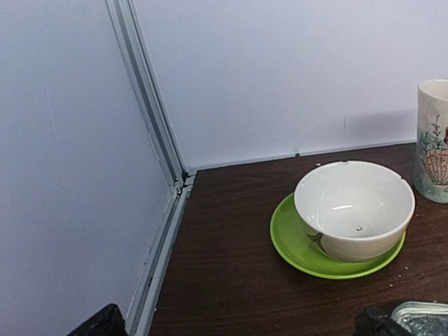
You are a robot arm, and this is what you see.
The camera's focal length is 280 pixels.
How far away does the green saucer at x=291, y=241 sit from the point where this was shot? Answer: That's 28.0 cm.
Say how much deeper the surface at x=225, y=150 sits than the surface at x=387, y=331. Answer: That's about 43.6 cm.
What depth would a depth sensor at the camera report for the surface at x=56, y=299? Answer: Approximately 20.0 cm.
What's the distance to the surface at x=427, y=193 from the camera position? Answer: I'd say 28.9 cm.
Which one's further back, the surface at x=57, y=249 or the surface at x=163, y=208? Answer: The surface at x=163, y=208 is more distant.
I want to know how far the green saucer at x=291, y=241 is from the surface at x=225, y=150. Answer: 25.5 cm or so.
